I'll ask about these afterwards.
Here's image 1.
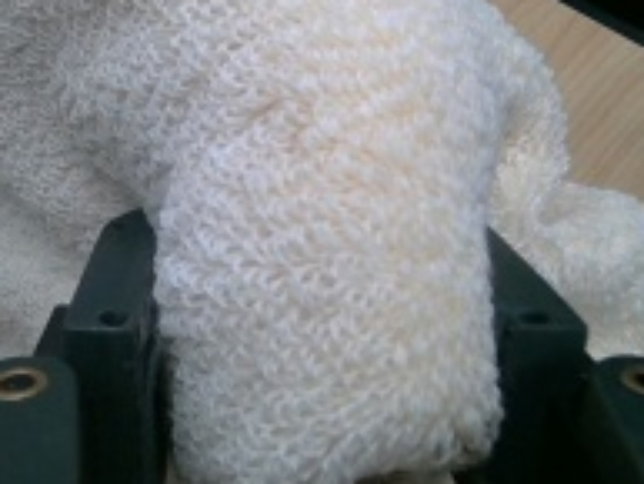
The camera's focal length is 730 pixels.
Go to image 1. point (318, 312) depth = 73mm
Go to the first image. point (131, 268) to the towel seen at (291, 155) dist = 24mm
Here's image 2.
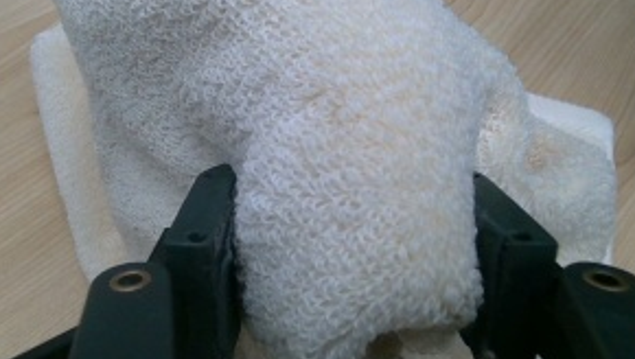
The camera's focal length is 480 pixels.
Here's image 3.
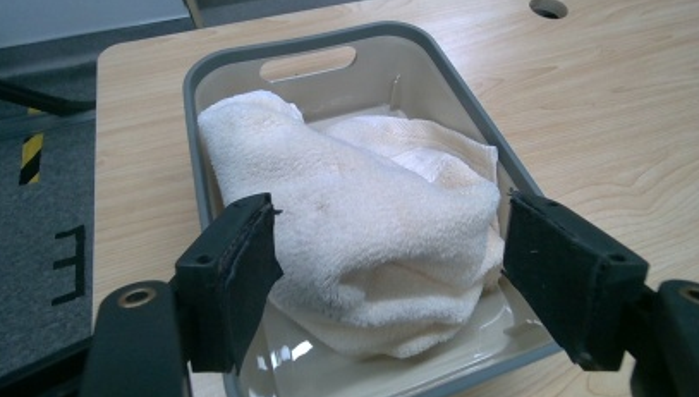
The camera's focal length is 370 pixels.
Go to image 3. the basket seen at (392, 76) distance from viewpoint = 346mm
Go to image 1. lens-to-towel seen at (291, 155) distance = 76mm
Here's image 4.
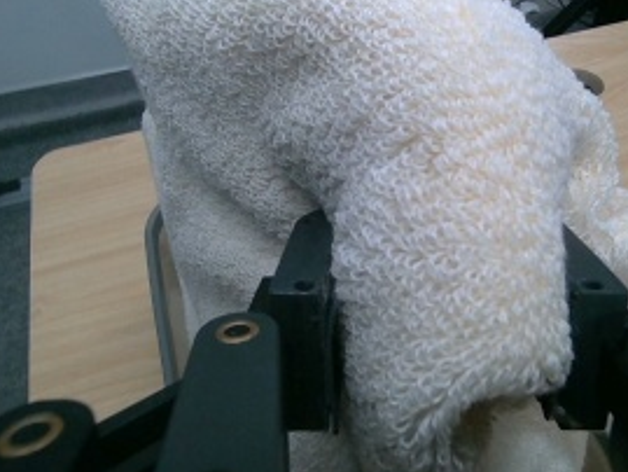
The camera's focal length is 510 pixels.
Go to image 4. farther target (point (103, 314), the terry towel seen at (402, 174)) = Point (103, 314)
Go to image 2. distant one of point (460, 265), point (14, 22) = Point (14, 22)
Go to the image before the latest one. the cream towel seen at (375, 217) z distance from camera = 163mm
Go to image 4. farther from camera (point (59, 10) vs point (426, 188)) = Point (59, 10)
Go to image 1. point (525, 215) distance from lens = 116mm
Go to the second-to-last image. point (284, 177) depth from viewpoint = 189mm
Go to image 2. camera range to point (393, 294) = 72mm
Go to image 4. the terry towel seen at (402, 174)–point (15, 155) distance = 1527mm
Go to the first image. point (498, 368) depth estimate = 80mm
